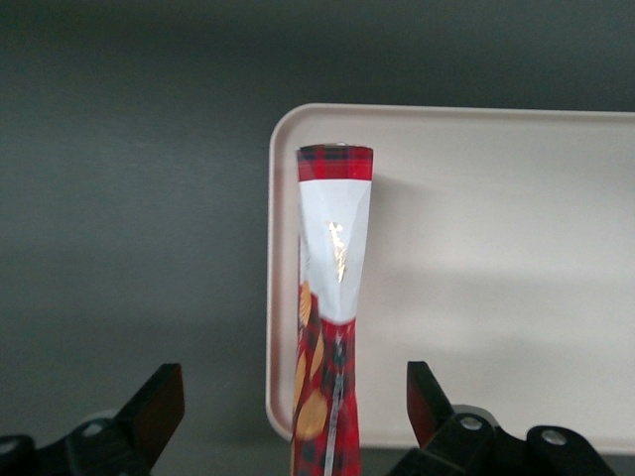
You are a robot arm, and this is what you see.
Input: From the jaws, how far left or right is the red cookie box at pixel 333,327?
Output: right by 19 mm
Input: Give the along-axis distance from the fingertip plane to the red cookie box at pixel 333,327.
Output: 35 mm
